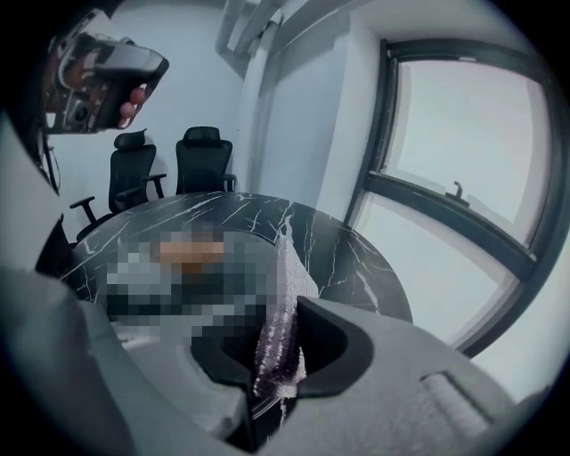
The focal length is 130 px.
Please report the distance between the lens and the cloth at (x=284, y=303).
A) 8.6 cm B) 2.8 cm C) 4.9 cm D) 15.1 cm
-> A) 8.6 cm
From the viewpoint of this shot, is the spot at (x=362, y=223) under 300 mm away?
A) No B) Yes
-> A) No
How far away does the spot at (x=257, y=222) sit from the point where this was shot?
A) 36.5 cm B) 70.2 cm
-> A) 36.5 cm
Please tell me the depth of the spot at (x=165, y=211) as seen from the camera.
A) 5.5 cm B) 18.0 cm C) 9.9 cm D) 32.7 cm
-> D) 32.7 cm
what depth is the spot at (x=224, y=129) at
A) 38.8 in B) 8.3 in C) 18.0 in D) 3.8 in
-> A) 38.8 in
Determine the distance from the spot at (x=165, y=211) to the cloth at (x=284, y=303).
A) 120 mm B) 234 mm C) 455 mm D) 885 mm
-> C) 455 mm
